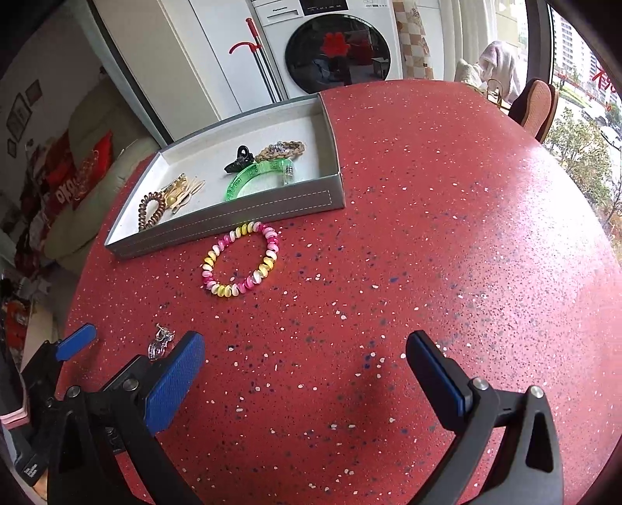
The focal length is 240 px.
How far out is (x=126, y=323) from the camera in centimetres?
19.7

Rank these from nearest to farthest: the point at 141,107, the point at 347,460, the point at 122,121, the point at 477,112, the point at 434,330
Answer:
the point at 347,460 → the point at 434,330 → the point at 477,112 → the point at 141,107 → the point at 122,121

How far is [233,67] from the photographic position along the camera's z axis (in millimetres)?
838

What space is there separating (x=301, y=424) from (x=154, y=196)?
0.987 feet

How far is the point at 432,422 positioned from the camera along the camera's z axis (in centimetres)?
10.1

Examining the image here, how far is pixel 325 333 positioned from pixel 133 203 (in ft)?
1.07

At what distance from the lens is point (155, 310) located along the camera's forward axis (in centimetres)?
19.4

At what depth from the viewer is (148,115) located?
74.0 cm

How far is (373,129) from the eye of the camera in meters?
0.25

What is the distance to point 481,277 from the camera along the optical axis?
134mm

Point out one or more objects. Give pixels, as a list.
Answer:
- pink-yellow bracelet (241, 259)

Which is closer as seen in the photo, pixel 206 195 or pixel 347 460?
pixel 347 460

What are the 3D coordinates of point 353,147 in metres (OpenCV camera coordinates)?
(0.054, -0.130, 0.239)

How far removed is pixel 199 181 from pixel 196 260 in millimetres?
125

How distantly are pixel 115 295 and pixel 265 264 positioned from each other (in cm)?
21.2

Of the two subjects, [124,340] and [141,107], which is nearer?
[124,340]

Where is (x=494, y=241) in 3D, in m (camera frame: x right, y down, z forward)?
(0.149, -0.019, 0.143)

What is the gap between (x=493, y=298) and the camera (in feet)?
0.41
